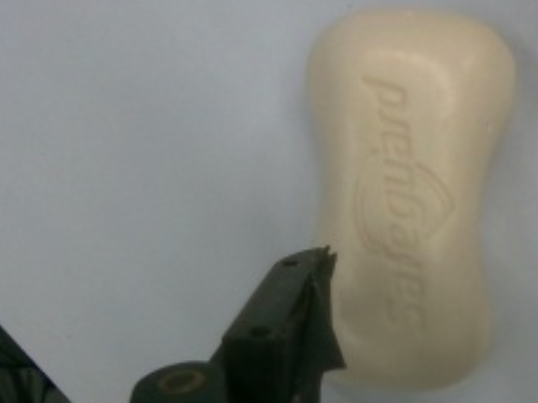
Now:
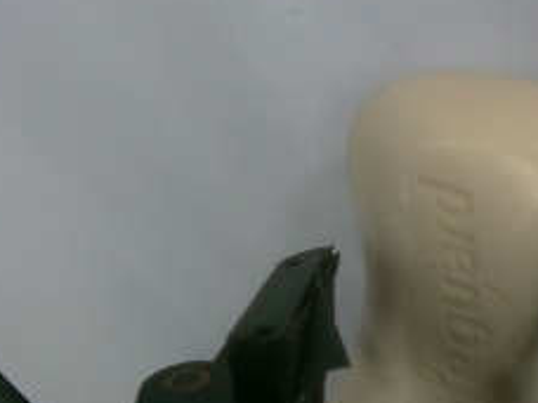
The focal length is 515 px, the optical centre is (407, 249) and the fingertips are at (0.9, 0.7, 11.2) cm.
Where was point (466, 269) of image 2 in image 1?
[402, 152]
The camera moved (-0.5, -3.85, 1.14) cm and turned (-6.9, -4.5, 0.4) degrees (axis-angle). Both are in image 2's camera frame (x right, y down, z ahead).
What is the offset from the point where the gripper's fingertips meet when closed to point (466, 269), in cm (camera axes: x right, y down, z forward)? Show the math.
Match in image 1: (402, 152)
Lens distortion: small
With the camera's turn undone = (402, 152) rotated by (6.9, 4.5, -0.4) degrees = (442, 86)
Parallax in y = 86 - 269 = -183 px
Pixels from centre = 86 - 249 = -163 px
Depth = (focal length * move down - pixels from centre * move ahead) / parallax = (515 * (-3.85) - (-163) * 1.14) / (-183) = (-1982.75 - (-185.82)) / (-183) = -1796.93 / (-183) = 9.8 cm
Right of the camera = (x - centre x) * depth / focal length = (466 - 407) * 9.8 / 515 = 1.1 cm
Down from the camera = (y - centre y) * depth / focal length = (269 - 249) * 9.8 / 515 = 0.4 cm
From the fingertips = (right, down, depth) - fingertips = (1.1, 0.4, 9.8) - (0.9, 0.7, 11.2) = (0.2, -0.3, -1.4) cm
Would closing now pinch that exact spot? yes
